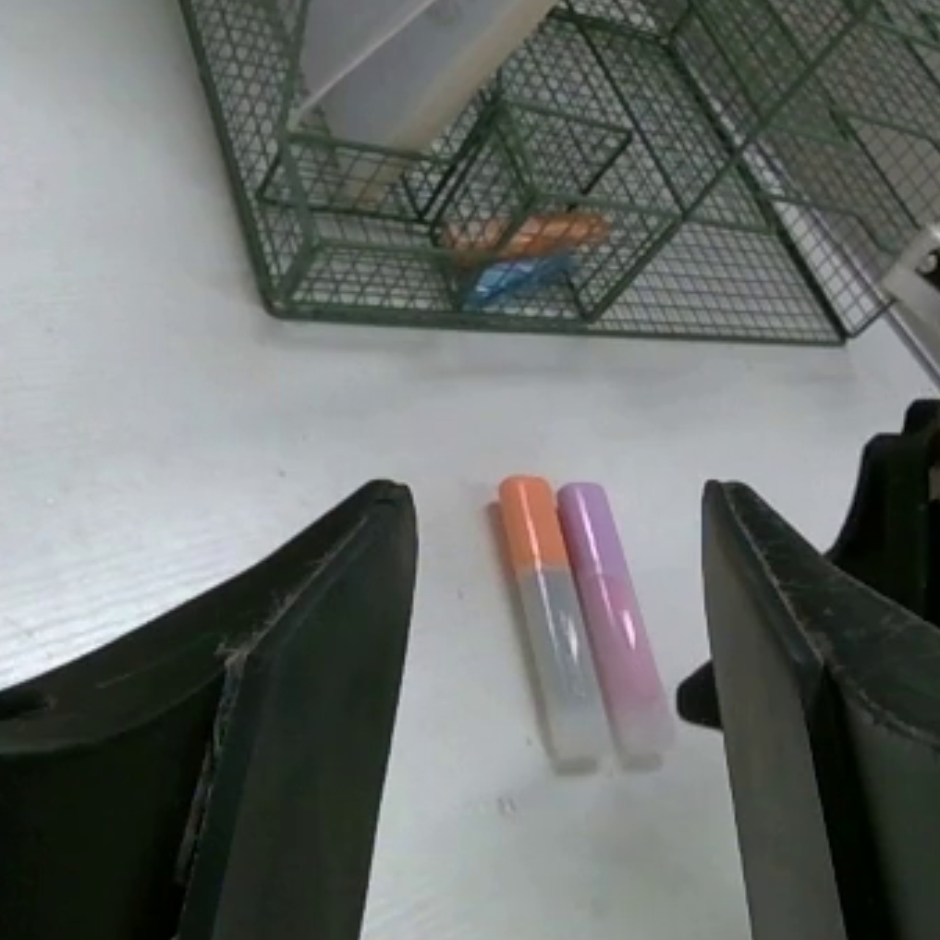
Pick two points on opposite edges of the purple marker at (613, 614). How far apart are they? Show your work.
Physical span ≈ 11.8 cm
Edge pixels: (580, 484), (653, 766)
Apparent span = sqrt((653 - 580)^2 + (766 - 484)^2) = 291 px
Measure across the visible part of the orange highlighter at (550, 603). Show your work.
Physical span ≈ 11.8 cm
Edge pixels: (525, 477), (584, 768)
Apparent span = sqrt((584 - 525)^2 + (768 - 477)^2) = 297 px
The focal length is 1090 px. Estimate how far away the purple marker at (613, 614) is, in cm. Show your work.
Depth = focal length * physical span / apparent span = 1090 * 11.8 / 291 = 44.2 cm
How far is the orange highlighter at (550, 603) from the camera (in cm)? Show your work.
Depth = focal length * physical span / apparent span = 1090 * 11.8 / 297 = 43.3 cm
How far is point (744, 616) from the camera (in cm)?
10.6
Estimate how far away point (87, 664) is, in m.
0.085
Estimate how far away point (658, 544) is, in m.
0.501
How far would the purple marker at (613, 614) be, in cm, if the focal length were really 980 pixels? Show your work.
Depth = focal length * physical span / apparent span = 980 * 11.8 / 291 = 39.7 cm
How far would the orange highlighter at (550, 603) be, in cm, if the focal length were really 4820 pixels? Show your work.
Depth = focal length * physical span / apparent span = 4820 * 11.8 / 297 = 191.5 cm
